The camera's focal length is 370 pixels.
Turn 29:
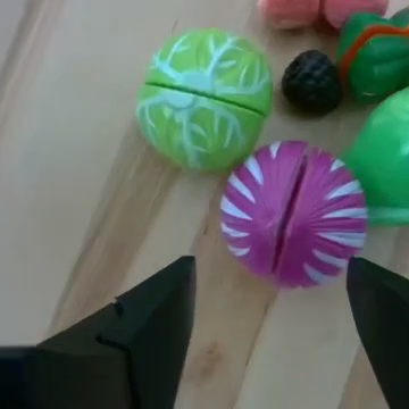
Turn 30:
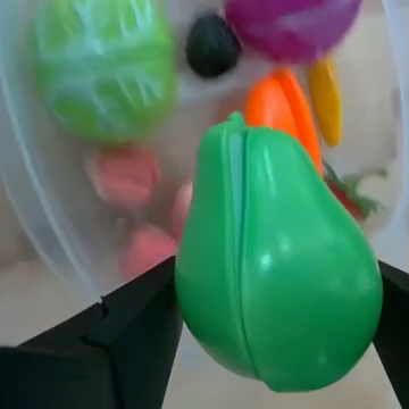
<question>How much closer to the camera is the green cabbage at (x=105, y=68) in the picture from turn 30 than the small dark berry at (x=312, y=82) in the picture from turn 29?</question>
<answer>35mm.</answer>
